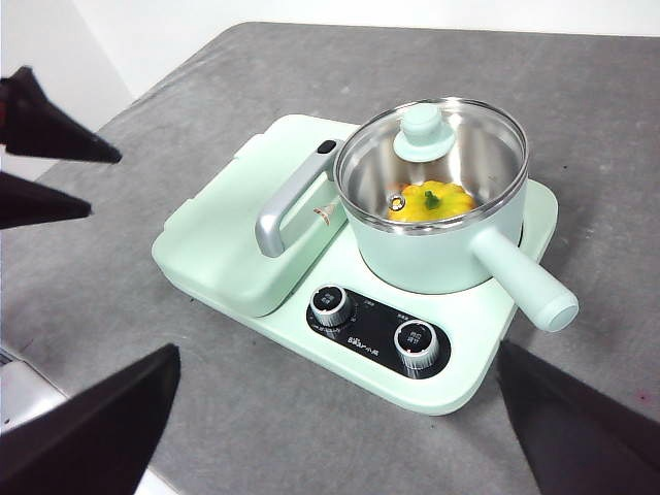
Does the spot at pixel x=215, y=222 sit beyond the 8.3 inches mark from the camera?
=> Yes
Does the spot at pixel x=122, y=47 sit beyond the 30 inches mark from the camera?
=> Yes
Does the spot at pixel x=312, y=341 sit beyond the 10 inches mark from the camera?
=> Yes
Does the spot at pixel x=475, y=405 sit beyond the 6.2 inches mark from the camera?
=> Yes
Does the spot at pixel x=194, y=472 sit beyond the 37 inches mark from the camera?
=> No
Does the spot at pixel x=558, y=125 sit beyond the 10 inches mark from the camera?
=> Yes
